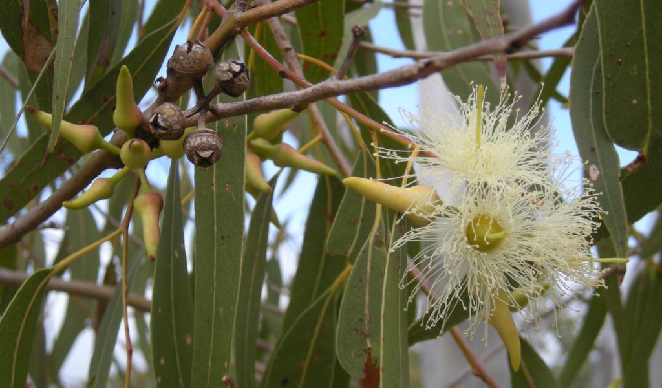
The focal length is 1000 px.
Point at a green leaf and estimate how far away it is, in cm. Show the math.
Position in the image: (596, 134)
Edges: (589, 10), (617, 255)
Span in pixels = sqrt((617 - 589)^2 + (255 - 10)^2) = 247 px
Actual span: about 5.3 cm
Depth = focal length * actual span / span in pixels = 1000 * 5.3 / 247 = 21.5 cm
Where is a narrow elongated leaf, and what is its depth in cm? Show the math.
Position in the image: (218, 251)
Edges: (207, 384), (233, 43)
Span in pixels = sqrt((233 - 207)^2 + (384 - 43)^2) = 342 px
Actual span: about 7.1 cm
Depth = focal length * actual span / span in pixels = 1000 * 7.1 / 342 = 20.8 cm
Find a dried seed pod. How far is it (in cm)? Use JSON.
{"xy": [191, 59], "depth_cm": 19.3}
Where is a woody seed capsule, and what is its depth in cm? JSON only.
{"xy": [203, 147], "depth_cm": 18.7}
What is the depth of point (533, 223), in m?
0.211
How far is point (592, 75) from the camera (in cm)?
21.9
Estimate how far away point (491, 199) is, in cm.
20.9
